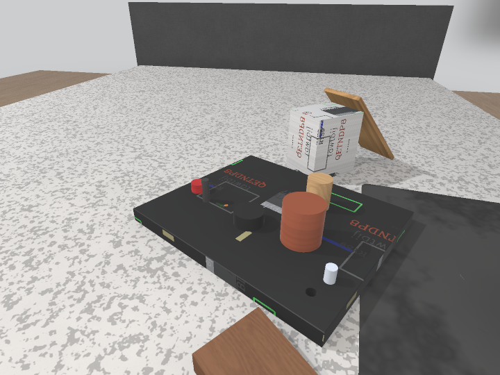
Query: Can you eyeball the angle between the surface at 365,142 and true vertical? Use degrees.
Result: 44°.
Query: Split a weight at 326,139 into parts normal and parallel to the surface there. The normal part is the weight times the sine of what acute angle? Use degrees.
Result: 0°.
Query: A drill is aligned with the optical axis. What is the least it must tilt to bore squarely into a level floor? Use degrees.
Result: 61°.
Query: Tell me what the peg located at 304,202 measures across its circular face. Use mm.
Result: 35 mm.
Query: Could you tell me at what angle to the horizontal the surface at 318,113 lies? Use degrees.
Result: 0°.
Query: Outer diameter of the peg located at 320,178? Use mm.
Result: 24 mm.
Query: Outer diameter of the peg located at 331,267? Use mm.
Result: 8 mm.
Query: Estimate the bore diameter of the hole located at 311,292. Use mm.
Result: 8 mm.
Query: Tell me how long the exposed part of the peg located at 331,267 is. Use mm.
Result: 12 mm.
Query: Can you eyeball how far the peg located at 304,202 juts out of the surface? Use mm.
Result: 36 mm.
